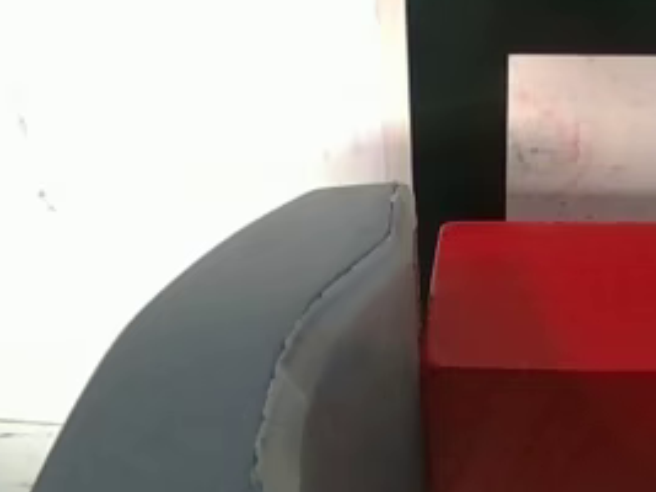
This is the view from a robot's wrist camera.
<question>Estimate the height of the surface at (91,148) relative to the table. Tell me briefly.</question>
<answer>Its height is 0.0 in.</answer>
